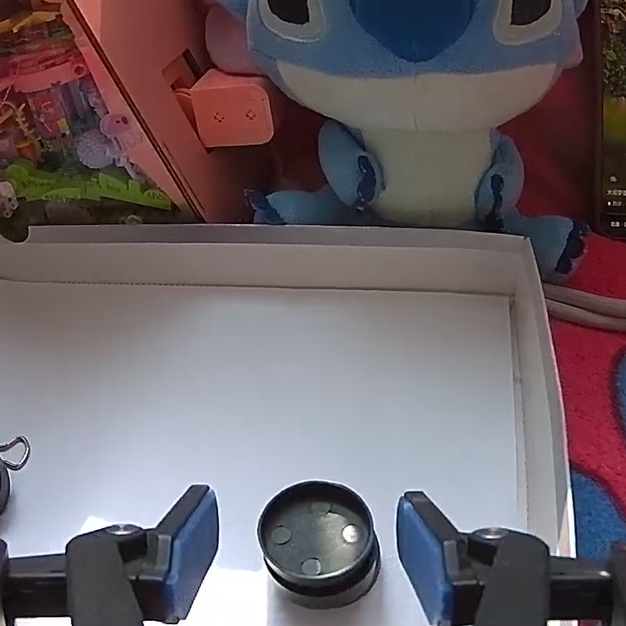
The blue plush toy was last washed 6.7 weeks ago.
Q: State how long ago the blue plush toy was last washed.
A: The blue plush toy was last washed 6.7 weeks ago.
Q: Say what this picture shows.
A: A gripper with blue-padded fingers is positioned around a round black object in a shallow white box, with a blue plush toy and other items behind it on a red and blue fabric surface.
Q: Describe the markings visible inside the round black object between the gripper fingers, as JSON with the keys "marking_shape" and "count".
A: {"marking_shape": "small round spots", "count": 4}
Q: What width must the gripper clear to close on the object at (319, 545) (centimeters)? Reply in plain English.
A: Something like 3.4 centimeters.
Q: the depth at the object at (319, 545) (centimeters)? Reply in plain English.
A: That's 18.2 centimeters.
